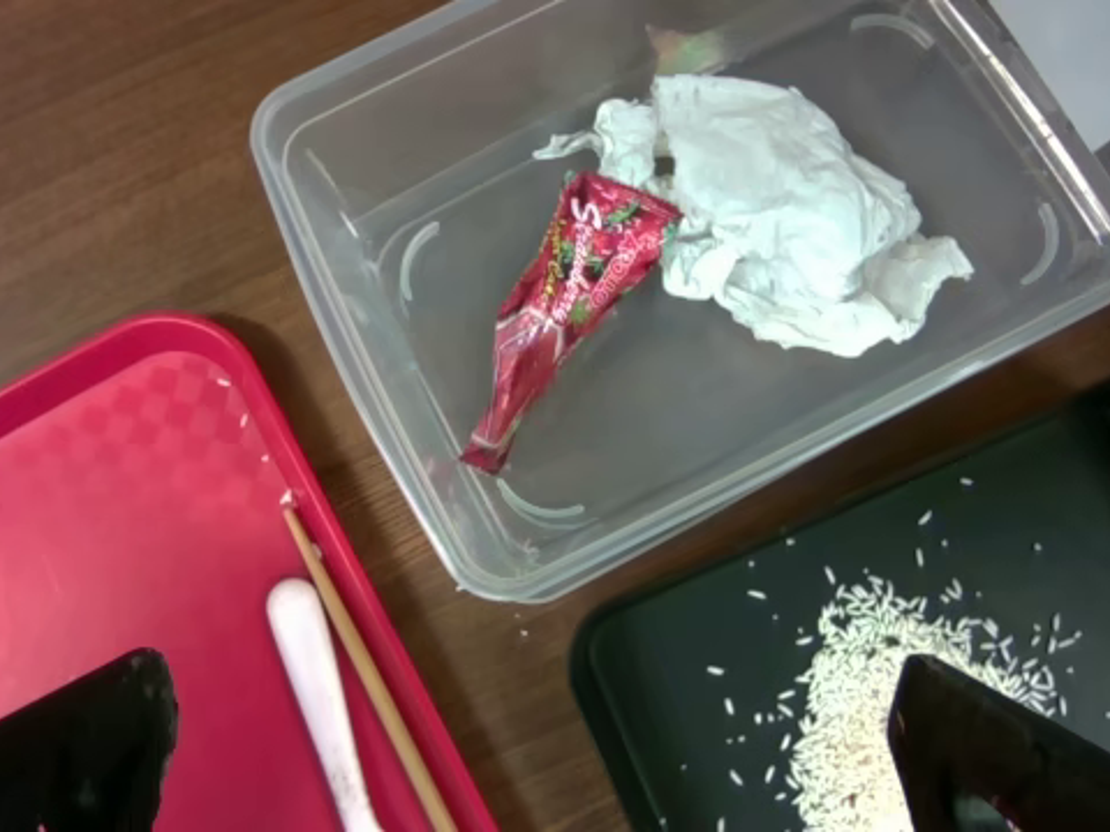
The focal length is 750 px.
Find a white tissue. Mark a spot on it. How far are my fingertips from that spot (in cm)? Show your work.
Where the fingertips would meet: at (530, 689), depth ~ 9.5 cm
White tissue: at (798, 246), depth ~ 27.4 cm
Forward = object depth - fingertip depth = 27.4 - 9.5 = 17.9 cm
Right of the fingertips ~ 9.8 cm
Down from the fingertips ~ -9.6 cm
Total distance = sqrt(forward**2 + right**2 + down**2) = sqrt(17.9**2 + 9.8**2 + (-9.6)**2) = 22.6 cm
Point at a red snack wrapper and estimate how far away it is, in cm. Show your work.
Pixel: (613, 223)
Edges: (482, 470), (629, 187)
Span in pixels = sqrt((629 - 482)**2 + (470 - 187)**2) = 319 px
Actual span ~ 13.4 cm
Depth = focal length * actual span / span in pixels = 750 * 13.4 / 319 = 31.5 cm
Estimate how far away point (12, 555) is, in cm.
32.4
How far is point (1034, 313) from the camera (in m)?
0.321
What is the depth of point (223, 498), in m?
0.325
